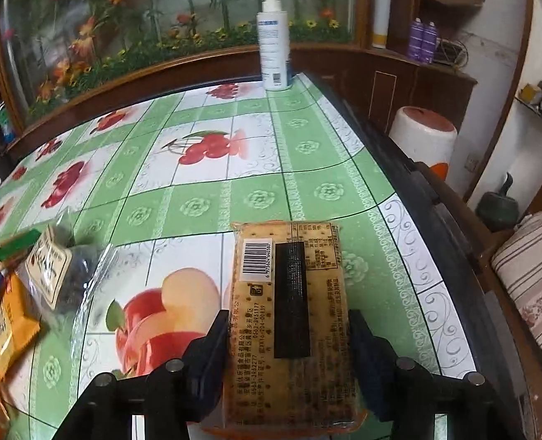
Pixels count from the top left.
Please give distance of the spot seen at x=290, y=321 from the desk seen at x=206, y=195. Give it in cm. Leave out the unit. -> 12.9
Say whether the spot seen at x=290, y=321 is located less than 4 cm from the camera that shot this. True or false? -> False.
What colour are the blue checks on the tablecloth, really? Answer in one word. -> Green
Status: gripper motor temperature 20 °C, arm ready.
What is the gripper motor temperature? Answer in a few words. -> 20 °C
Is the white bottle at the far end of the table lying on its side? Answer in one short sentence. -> No, it is standing upright.
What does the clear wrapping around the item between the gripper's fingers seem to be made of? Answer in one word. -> Plastic
